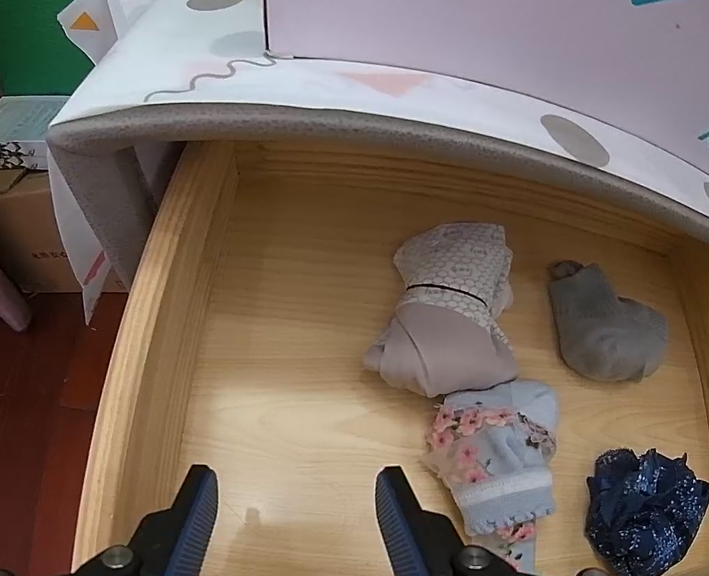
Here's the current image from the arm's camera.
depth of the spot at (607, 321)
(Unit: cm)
around 24.4 cm

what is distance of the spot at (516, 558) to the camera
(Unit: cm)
around 17.9 cm

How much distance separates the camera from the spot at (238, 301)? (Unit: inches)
around 10.1 in

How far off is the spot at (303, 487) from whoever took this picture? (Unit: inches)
around 8.0 in

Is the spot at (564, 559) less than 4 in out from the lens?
no

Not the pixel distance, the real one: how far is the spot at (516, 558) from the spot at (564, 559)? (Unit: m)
around 0.051 m

